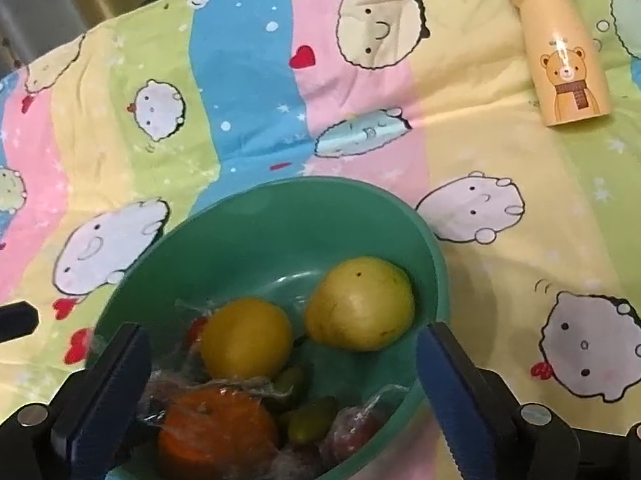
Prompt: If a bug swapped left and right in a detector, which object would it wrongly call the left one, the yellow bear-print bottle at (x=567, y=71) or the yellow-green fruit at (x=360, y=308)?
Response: the yellow bear-print bottle

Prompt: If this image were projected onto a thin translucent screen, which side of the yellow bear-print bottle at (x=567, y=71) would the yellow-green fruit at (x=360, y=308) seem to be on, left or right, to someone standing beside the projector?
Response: left

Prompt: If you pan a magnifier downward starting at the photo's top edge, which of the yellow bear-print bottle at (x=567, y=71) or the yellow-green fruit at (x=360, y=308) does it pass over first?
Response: the yellow bear-print bottle

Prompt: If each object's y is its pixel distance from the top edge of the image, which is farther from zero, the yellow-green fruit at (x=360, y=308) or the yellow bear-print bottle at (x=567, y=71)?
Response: the yellow-green fruit

